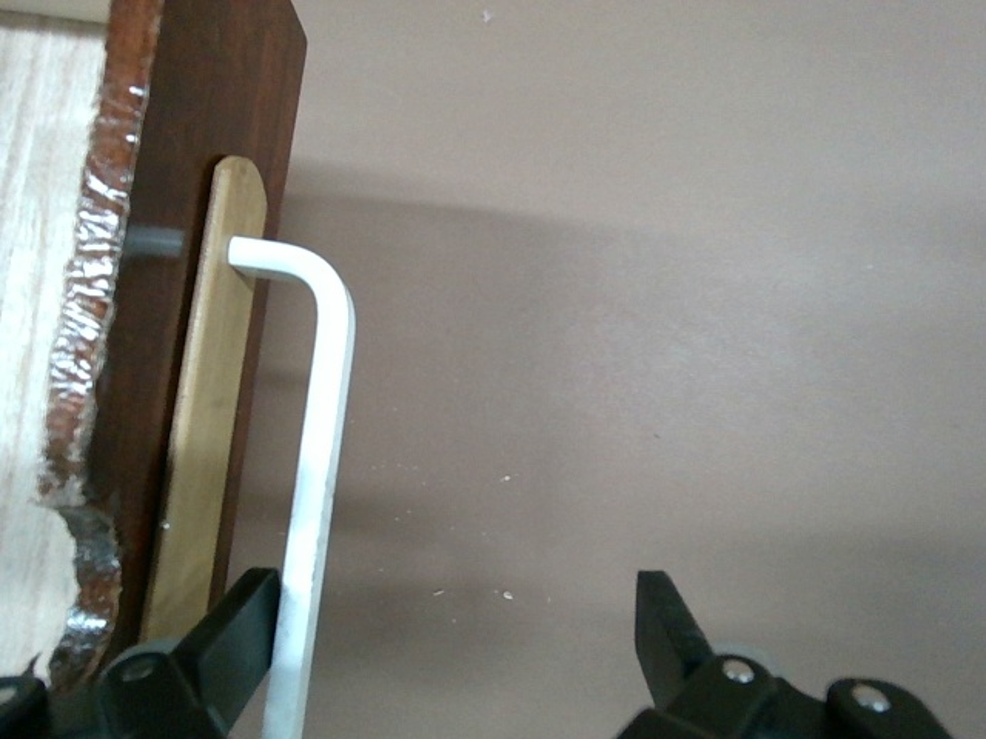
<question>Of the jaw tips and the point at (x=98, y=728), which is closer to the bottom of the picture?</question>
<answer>The point at (x=98, y=728).</answer>
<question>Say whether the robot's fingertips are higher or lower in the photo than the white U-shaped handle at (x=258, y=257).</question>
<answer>Lower.</answer>
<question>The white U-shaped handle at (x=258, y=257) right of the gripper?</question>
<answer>No.</answer>
